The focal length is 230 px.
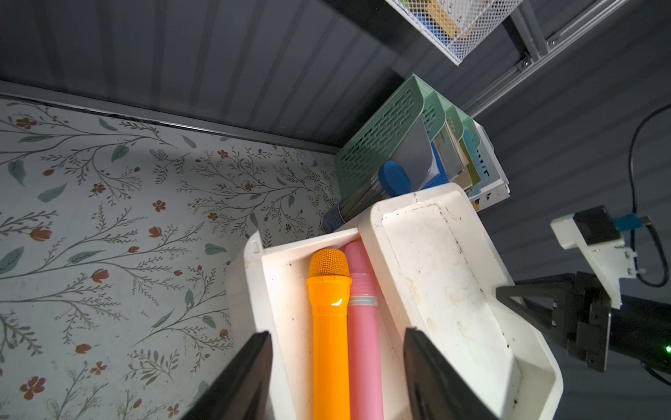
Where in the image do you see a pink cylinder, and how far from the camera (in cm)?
(363, 320), 25.0 cm

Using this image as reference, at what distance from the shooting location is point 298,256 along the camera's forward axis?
250mm

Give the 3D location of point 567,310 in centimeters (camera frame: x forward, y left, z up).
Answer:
(26.1, -25.8, -10.5)

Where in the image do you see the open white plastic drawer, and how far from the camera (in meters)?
(280, 291), 0.248 meters

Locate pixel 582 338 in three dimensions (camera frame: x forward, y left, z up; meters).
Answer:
(0.247, -0.261, -0.127)

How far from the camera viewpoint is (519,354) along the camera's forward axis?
312mm

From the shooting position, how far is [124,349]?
276mm

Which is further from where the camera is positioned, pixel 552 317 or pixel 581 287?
pixel 552 317

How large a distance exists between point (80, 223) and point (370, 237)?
36.4 cm

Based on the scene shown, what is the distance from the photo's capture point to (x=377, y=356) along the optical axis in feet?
0.796

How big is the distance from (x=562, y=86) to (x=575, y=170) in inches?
7.74

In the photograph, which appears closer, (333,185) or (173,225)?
(173,225)

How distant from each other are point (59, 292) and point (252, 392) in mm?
343

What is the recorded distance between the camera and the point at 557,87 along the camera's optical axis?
0.582 m

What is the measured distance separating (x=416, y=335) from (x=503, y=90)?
0.799 meters

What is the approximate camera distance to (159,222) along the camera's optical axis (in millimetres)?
349

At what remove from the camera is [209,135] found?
45.6 centimetres

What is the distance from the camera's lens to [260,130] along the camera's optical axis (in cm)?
56.4

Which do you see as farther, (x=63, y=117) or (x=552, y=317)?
(x=63, y=117)
